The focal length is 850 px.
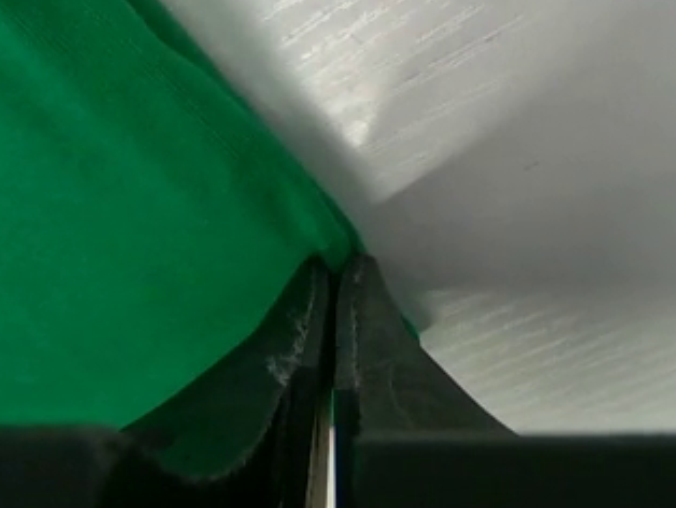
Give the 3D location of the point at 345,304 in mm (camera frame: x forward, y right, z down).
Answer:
(125, 1, 7)

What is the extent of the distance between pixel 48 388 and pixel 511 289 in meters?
0.103

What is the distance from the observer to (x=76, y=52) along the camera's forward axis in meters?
0.137

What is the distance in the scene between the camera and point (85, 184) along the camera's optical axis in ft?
0.495

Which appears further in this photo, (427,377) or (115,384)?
(115,384)

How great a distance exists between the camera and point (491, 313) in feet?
0.491

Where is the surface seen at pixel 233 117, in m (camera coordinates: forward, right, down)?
(0.138, -0.017, -0.022)

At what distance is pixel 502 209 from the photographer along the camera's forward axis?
137 mm

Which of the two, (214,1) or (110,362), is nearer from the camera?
(214,1)

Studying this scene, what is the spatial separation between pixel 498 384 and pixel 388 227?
3.8 cm

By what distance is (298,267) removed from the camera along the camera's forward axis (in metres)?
0.144

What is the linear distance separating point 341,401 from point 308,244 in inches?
2.39

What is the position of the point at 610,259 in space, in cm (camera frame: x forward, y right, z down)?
(13.7, 4.4, 0.1)

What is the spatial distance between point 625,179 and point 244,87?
0.062 metres

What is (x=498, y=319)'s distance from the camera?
150mm

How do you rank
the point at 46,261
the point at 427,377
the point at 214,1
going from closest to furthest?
the point at 427,377
the point at 214,1
the point at 46,261

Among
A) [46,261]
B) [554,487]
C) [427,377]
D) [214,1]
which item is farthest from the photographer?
[46,261]

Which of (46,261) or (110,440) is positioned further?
(46,261)

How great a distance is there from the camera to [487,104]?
0.128 meters

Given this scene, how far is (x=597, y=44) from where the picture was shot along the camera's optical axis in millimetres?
117

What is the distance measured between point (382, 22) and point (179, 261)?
2.32 inches

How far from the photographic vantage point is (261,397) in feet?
0.295
